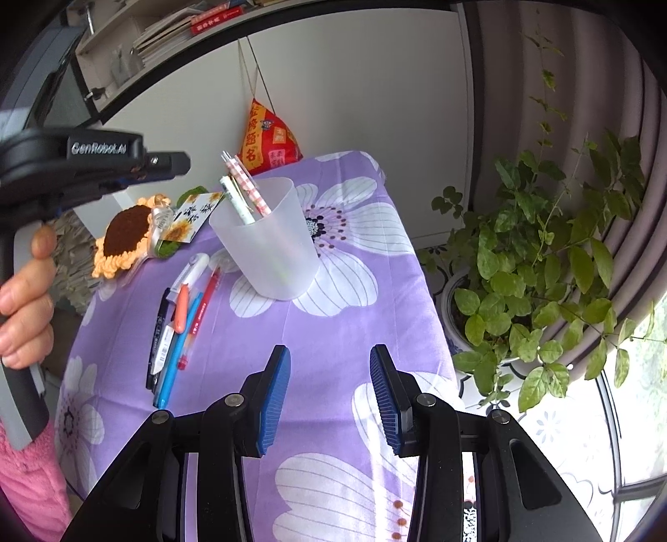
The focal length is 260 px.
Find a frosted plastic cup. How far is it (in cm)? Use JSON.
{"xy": [274, 253], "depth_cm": 19.8}
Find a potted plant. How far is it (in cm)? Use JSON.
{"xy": [529, 264], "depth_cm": 35.0}
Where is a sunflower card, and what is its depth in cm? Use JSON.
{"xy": [195, 209], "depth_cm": 36.6}
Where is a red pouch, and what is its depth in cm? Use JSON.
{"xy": [269, 144], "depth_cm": 45.6}
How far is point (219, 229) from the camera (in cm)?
18.0
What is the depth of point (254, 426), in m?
0.067
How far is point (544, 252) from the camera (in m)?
0.321
